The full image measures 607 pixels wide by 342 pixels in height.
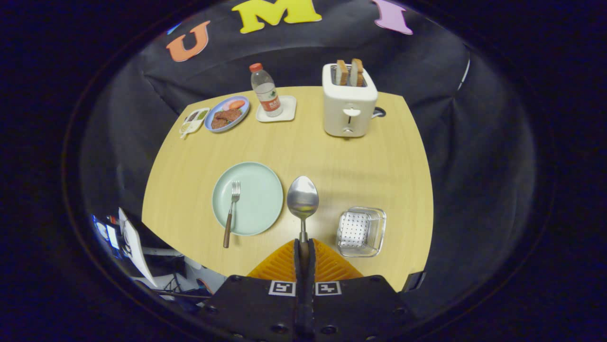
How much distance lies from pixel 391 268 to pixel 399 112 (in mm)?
591

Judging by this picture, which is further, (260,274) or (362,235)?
(362,235)

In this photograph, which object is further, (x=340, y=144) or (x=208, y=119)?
(x=208, y=119)

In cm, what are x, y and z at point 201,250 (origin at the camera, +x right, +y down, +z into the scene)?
(-32.4, 26.7, 31.7)

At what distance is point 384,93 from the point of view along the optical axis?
506 mm

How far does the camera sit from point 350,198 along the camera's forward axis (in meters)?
0.358

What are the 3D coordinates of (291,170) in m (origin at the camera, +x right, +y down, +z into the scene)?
(-0.042, -0.009, 0.397)

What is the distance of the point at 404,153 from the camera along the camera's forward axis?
15.52 inches

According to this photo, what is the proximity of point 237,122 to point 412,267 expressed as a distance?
763 millimetres

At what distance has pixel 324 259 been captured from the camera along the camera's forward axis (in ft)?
0.328

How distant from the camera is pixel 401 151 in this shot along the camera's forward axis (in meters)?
0.398

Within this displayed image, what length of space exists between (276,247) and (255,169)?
235 millimetres

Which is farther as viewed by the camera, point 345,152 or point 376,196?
point 345,152

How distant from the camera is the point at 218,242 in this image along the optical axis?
32.9 centimetres

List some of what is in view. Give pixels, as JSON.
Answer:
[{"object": "spoon", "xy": [302, 199]}]

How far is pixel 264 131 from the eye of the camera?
45.5 cm

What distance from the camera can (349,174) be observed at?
382 mm

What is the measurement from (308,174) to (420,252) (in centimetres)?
41.9
